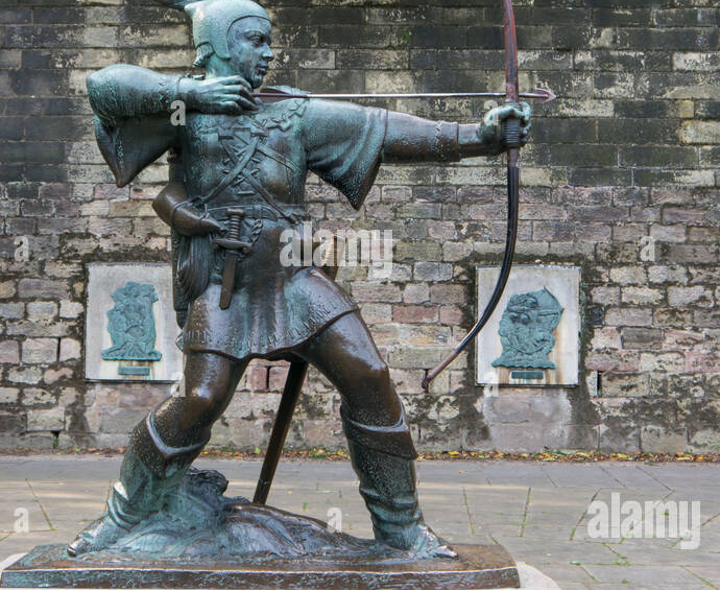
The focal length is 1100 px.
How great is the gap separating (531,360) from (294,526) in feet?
17.4

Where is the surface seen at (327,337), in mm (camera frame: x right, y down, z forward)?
(-94, 122, 3131)

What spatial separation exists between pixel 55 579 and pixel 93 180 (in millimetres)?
5944

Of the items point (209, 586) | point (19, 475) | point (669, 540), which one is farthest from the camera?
point (19, 475)

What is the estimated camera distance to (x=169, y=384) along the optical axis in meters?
8.37

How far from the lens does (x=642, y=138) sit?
8460mm

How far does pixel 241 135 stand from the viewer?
3.21 meters

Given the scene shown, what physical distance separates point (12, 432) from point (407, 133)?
19.8ft

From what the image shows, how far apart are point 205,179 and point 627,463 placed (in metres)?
5.72

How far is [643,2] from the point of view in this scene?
8.46 m

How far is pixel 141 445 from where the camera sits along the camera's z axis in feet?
10.3

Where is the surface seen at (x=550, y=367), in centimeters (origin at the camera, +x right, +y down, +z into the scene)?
(144, 55, 835)

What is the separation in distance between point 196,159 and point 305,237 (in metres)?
0.39

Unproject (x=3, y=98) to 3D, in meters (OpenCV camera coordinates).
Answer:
(-2.78, -1.53, 8.52)

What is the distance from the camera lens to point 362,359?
312 cm

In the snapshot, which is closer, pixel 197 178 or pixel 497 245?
pixel 197 178

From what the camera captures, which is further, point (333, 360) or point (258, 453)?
point (258, 453)

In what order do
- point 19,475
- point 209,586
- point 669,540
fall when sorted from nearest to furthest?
point 209,586 < point 669,540 < point 19,475

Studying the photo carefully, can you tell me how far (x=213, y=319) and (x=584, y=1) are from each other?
6.16 m

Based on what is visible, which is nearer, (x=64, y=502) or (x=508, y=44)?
(x=508, y=44)

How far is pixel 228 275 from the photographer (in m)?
3.14

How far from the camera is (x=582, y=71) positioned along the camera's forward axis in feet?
27.8

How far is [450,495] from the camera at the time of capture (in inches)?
260
